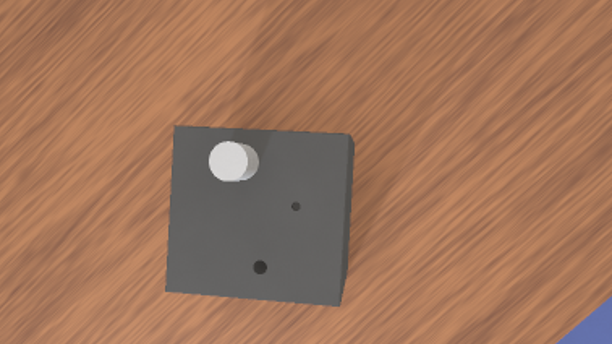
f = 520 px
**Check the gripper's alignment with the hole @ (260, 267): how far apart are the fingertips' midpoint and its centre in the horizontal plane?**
4 centimetres.

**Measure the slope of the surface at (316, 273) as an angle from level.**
0°.

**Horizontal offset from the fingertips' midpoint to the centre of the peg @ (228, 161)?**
9 centimetres.

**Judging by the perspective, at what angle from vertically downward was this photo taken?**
7°.

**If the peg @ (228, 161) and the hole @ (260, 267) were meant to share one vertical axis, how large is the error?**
5 centimetres.

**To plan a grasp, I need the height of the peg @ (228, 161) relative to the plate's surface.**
2 centimetres.

